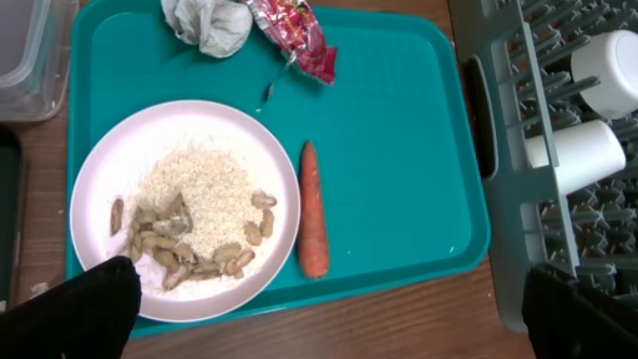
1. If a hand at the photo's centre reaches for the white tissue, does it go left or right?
Left
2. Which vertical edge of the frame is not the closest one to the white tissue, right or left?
Right
